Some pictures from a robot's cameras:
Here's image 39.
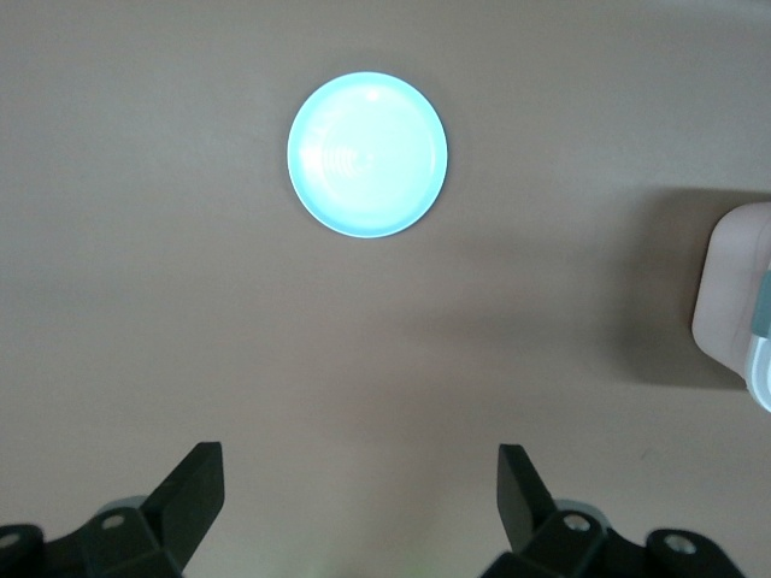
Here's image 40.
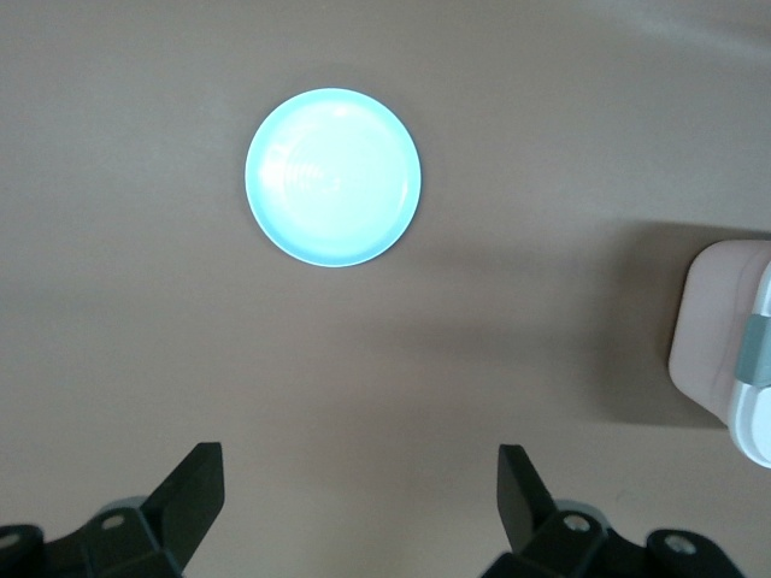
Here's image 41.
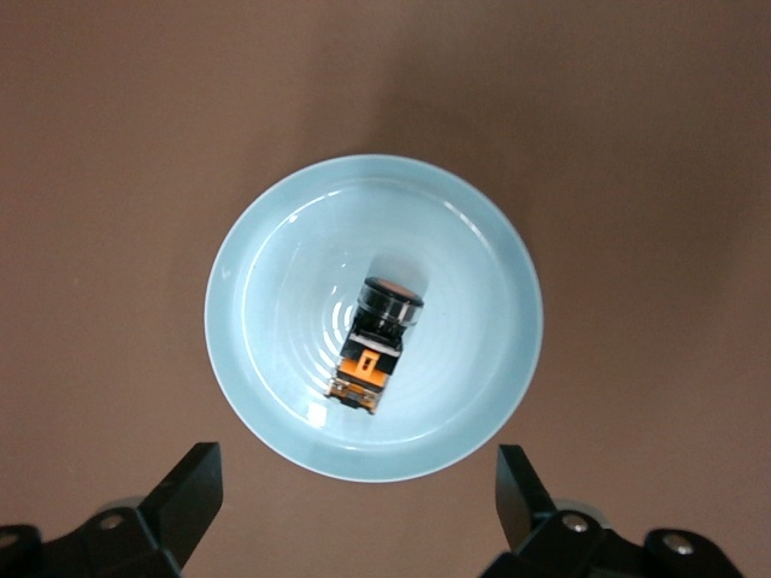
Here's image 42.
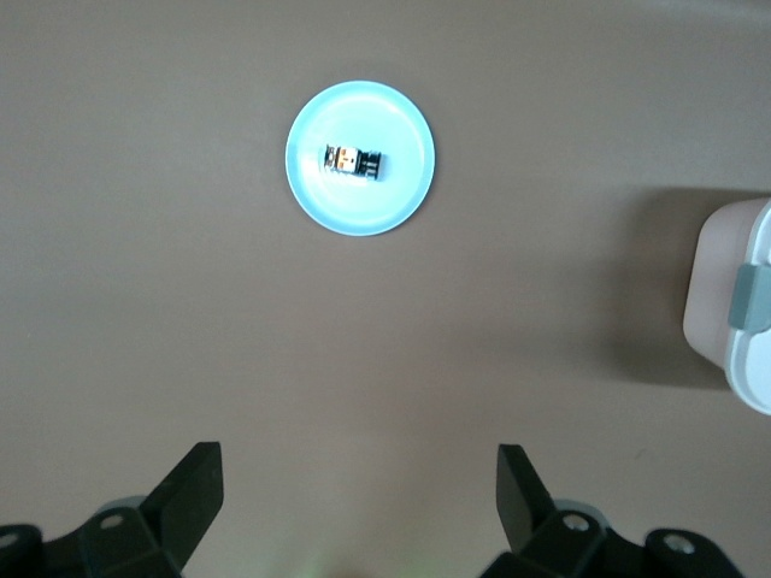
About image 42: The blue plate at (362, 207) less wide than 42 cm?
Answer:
yep
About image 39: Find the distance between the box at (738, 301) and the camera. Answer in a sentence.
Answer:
The camera is separated from the box at (738, 301) by 49.9 cm.
